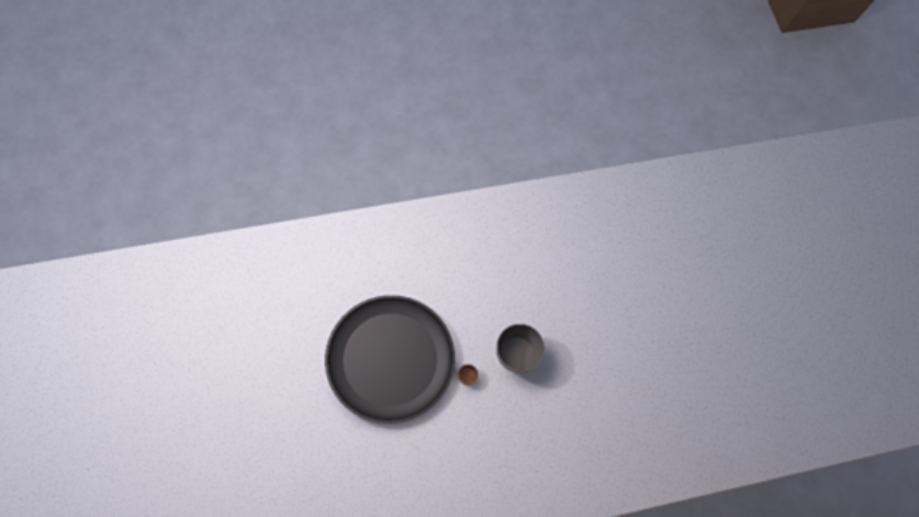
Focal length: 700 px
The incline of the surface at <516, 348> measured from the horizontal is 0 deg.
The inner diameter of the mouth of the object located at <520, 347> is 6.8 cm.
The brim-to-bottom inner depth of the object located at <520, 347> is 4.6 cm.
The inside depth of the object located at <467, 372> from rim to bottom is 1.5 cm.
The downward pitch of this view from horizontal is 70 deg.
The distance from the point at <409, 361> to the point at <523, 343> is 17.4 cm.
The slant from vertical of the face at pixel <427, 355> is 90 deg.
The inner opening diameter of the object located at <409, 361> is 18.3 cm.
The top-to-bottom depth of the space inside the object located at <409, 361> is 1.3 cm.
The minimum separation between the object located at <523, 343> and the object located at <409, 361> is 6.1 cm.
